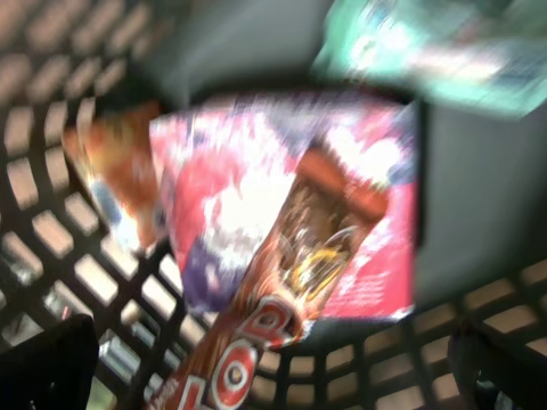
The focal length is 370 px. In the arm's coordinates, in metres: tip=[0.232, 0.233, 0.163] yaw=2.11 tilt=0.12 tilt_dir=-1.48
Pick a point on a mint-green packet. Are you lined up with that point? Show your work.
Mint-green packet: pixel (484, 55)
Spot straight below the gripper: (290, 200)
Gap right in the picture ≈ 0.080 m
Gap up in the picture ≈ 0.066 m
Picture right, in the arm's axes = (cos(yaw), sin(yaw)) = (cos(2.11), sin(2.11)) = (-0.513, 0.858)
Picture up, in the arm's axes = (-sin(yaw), cos(yaw)) = (-0.858, -0.513)
Move = gap right · picture right + gap up · picture up = 0.080 · (-0.513, 0.858) + 0.066 · (-0.858, -0.513) = (-0.098, 0.035) m
Target = tip + move = (0.232, 0.233) + (-0.098, 0.035) = (0.134, 0.268) m
Length of the move = √((-0.098)² + 0.035²) = 0.104 m
Lined up (within 0.02 m)? 0.104 ≥ 0.02, so no
